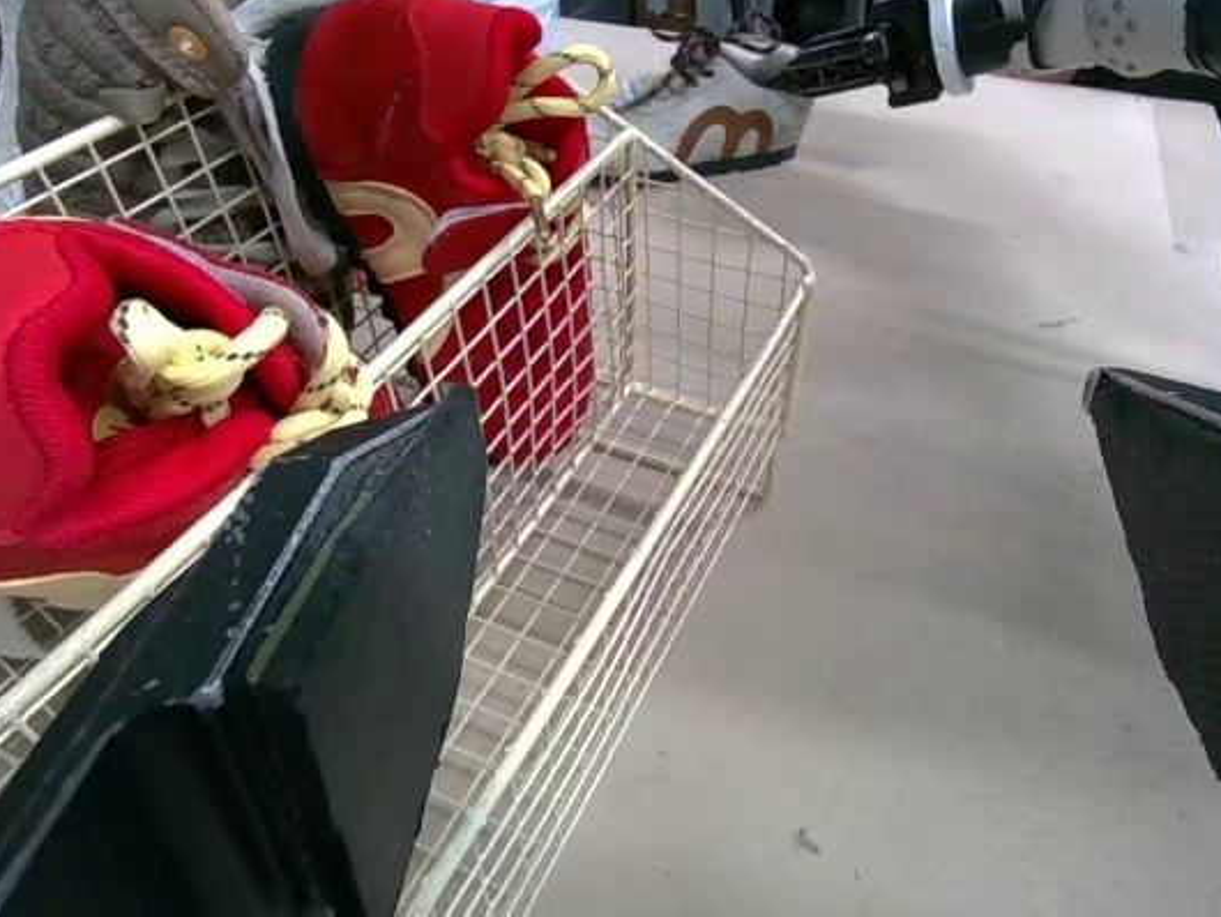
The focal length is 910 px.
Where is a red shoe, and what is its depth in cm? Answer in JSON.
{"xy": [97, 496], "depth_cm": 15.3}
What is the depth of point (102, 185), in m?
0.206
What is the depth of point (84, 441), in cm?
13.8
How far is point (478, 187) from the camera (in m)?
0.240
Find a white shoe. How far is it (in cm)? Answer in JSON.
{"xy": [706, 109], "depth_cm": 52.5}
